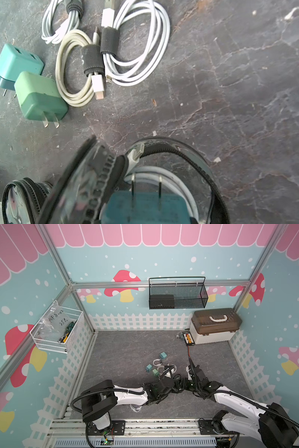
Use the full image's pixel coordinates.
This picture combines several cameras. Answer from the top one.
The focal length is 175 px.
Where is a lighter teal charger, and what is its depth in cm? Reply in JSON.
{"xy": [17, 61], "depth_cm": 20.6}
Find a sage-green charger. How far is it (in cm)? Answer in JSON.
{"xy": [38, 99], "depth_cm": 17.9}
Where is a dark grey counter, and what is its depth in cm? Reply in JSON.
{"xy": [273, 91], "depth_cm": 11.0}
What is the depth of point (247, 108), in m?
0.118
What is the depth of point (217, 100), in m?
0.127
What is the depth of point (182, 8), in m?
0.140
